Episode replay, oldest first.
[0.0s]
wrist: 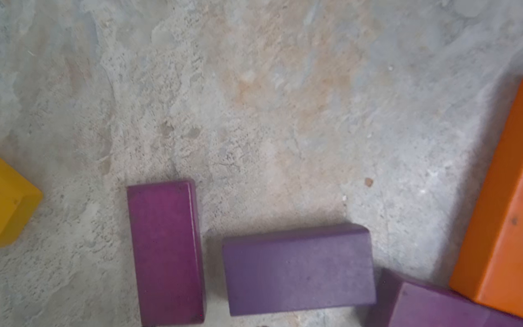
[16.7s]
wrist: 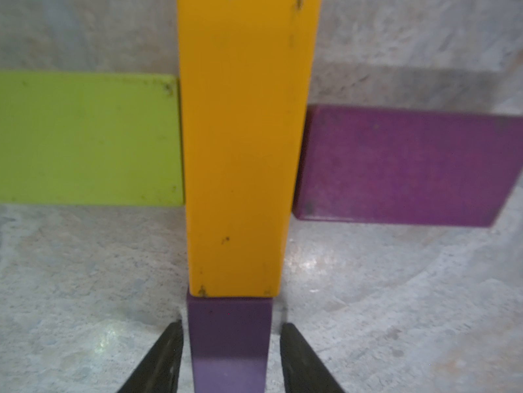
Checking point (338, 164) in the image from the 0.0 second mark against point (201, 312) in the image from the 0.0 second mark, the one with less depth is point (201, 312) in the image from the 0.0 second mark.
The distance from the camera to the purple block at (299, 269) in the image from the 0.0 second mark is 4.5 inches.
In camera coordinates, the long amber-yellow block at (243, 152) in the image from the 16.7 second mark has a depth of 2.1 inches.
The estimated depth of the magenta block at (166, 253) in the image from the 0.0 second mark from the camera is 4.3 inches.
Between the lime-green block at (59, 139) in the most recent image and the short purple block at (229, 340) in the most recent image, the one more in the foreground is the lime-green block.
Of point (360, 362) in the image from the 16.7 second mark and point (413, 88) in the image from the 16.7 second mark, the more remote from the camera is point (360, 362) in the image from the 16.7 second mark.
